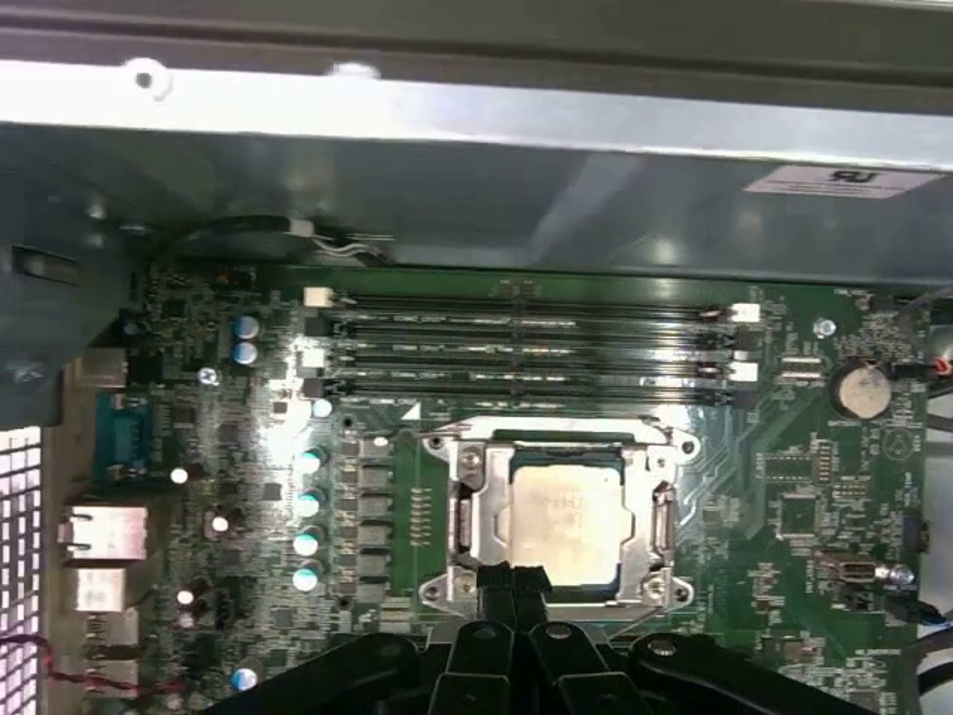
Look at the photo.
Across, is the coin battery bigger than 0.05 m? True or false?

False

